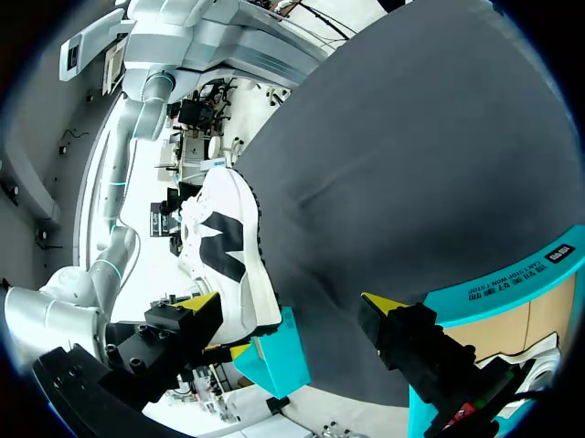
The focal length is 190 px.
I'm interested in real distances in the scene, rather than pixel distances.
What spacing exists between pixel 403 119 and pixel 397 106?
0.04 meters

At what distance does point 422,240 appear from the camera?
0.28m

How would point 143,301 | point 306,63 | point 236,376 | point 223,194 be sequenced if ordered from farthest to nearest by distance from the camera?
1. point 236,376
2. point 143,301
3. point 306,63
4. point 223,194

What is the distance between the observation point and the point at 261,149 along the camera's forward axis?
26.95 inches

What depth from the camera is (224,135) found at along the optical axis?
314.8 cm

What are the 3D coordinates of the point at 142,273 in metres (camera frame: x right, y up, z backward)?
(-2.301, -0.771, -2.266)

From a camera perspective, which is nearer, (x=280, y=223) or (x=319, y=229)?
(x=319, y=229)

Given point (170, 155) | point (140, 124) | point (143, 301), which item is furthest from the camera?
point (170, 155)

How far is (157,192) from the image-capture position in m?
2.81

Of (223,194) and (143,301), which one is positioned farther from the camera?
(143,301)

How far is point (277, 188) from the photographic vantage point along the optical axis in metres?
0.61

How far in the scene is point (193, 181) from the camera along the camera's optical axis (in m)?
3.09

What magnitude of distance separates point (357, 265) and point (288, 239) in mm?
239

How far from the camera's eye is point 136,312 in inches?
78.23

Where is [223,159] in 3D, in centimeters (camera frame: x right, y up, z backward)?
(-110.0, 105.5, -290.3)

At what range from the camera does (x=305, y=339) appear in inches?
20.54

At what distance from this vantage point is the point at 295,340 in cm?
52.9

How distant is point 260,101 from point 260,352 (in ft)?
8.74

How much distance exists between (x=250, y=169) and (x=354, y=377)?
807 mm

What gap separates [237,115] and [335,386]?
3.40 meters

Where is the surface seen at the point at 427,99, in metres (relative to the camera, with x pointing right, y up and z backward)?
(0.263, 0.241, -0.242)

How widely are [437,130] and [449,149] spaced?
0.04 metres

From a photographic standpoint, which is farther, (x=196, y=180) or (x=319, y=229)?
(x=196, y=180)
